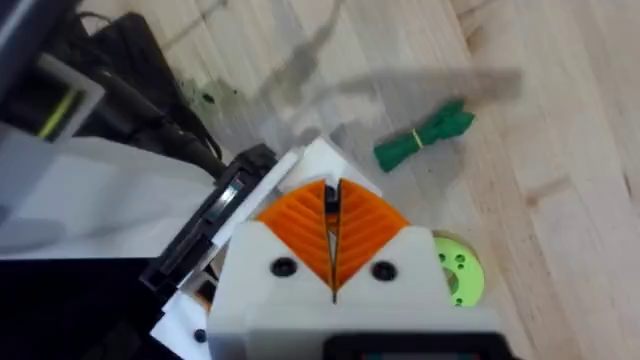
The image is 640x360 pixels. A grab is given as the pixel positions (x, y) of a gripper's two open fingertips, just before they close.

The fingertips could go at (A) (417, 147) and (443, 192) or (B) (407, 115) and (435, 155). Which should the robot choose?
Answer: B

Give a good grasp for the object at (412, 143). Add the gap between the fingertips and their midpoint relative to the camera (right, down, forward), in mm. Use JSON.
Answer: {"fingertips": [[411, 117], [432, 152]], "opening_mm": 41, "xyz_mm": [98, -40, 367]}

